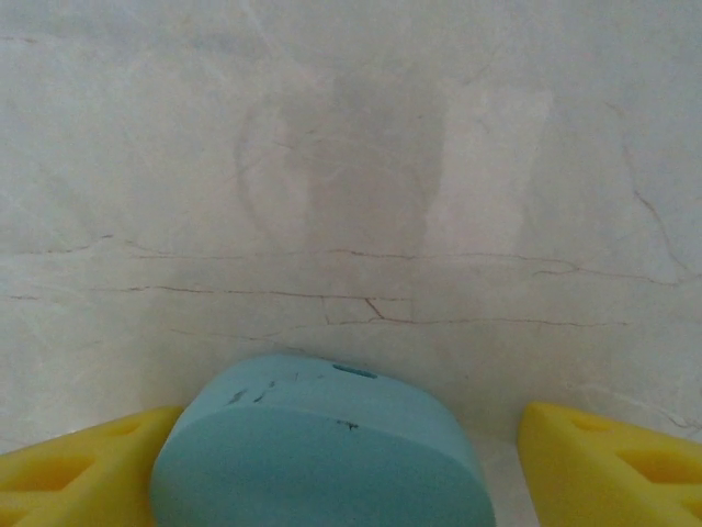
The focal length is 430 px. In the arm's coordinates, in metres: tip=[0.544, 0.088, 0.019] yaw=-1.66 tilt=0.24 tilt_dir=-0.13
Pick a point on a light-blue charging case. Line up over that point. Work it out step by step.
Light-blue charging case: at (296, 441)
Spot straight below the gripper: (352, 427)
Error right in the image: about -0.008 m
Error up in the image: about 0.014 m (measured parallel to the ground, though from here the point appears below the landing spot)
Image right, in the arm's axes = (cos(yaw), sin(yaw)) = (cos(-1.66), sin(-1.66)) = (-0.089, -0.996)
Image up, in the arm's axes = (-sin(yaw), cos(yaw)) = (0.996, -0.089)
Move = error right * image right + error up * image up = -0.008 * (-0.089, -0.996) + 0.014 * (0.996, -0.089) = (0.015, 0.007) m
Target = tip + move = (0.544, 0.088) + (0.015, 0.007) = (0.559, 0.095) m
Distance to move = sqrt(0.015^2 + 0.007^2) = 0.017 m
Already lined up (within 0.02 m)? 0.017 < 0.02, so yes
